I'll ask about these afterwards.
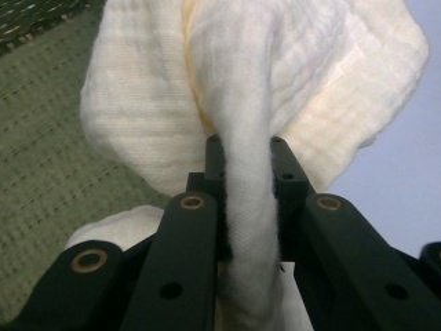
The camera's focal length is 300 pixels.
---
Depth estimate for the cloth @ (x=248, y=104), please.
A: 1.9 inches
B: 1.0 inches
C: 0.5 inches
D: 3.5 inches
D
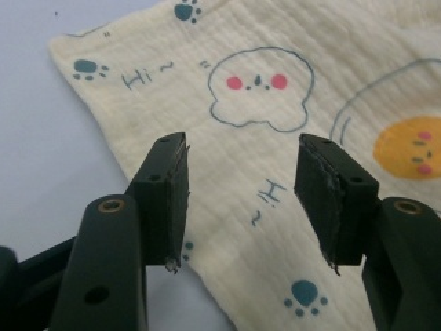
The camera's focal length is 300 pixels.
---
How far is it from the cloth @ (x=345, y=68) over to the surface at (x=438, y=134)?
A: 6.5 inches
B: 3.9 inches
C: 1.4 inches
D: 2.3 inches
D
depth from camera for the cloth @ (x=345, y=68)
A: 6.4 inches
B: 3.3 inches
A
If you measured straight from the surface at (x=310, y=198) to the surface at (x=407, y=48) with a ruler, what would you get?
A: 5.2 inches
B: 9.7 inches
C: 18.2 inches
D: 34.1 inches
A
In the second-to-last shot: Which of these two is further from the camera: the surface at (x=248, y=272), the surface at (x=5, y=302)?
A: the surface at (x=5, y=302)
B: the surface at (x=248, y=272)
A
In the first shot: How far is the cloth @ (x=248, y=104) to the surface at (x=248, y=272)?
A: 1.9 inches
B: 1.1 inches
A
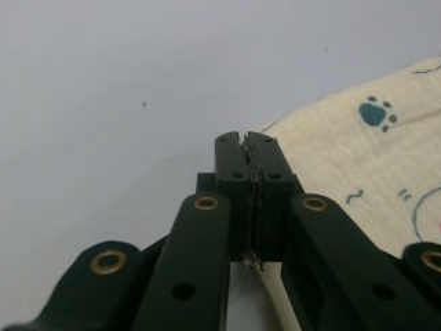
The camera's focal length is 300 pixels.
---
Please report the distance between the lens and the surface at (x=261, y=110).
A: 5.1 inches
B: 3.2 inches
A
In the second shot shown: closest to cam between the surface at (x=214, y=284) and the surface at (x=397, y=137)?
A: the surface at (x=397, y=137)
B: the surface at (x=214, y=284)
B
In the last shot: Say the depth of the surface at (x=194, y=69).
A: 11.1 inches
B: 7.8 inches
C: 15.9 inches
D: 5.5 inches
D
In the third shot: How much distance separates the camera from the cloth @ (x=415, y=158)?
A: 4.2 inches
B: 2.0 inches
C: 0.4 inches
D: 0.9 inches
A
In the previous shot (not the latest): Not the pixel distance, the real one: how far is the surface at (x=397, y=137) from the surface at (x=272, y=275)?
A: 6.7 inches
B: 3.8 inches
B
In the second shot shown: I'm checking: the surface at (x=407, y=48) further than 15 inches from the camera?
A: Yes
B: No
B
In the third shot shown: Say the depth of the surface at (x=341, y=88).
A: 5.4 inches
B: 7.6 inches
A
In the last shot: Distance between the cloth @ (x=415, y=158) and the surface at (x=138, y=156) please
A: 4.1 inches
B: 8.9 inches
A
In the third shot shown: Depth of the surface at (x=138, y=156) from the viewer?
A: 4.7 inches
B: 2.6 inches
A
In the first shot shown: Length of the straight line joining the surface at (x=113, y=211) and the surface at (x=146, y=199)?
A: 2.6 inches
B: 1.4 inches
B
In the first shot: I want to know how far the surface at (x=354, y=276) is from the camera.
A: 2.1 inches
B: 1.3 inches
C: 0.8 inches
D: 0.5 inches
A
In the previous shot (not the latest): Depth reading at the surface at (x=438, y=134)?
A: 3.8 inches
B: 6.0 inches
B
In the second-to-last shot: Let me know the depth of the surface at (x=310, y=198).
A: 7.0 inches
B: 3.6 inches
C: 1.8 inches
B
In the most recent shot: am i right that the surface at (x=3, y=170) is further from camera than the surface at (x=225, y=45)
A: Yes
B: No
B
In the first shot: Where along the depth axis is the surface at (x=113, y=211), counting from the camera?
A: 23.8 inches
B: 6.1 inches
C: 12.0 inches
C
